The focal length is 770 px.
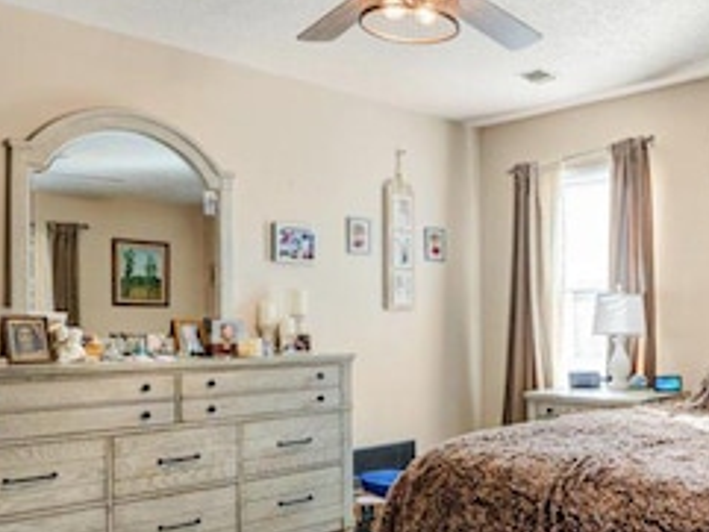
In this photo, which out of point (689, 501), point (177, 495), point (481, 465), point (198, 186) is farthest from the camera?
point (198, 186)

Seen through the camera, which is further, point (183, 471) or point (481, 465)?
point (183, 471)

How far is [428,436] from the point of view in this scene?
5.21 m

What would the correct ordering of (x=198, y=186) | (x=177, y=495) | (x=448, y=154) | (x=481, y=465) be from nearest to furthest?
(x=481, y=465) → (x=177, y=495) → (x=198, y=186) → (x=448, y=154)

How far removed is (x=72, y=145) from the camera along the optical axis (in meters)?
4.06

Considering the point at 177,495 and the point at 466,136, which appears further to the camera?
the point at 466,136

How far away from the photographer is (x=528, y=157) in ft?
17.0

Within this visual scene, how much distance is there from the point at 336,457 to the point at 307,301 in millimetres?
931

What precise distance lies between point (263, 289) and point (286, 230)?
0.36 meters

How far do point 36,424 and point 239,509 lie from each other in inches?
37.5

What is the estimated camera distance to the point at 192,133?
4.39m

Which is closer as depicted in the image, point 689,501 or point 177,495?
point 689,501

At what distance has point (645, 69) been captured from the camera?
4.03 meters

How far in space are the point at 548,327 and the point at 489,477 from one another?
2.81 m

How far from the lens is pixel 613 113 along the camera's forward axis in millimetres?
4630

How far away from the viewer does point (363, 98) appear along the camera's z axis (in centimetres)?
502

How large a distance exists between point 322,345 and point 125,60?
71.2 inches

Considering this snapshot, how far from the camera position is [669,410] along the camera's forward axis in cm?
329

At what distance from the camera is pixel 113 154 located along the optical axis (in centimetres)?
422

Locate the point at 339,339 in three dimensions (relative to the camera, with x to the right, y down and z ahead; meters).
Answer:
(-0.03, 0.45, 4.86)

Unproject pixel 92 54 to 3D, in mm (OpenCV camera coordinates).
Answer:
(-1131, -987, 4135)

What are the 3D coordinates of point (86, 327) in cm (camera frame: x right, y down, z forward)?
(-114, 29, 405)

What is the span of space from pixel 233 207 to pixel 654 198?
7.79 ft
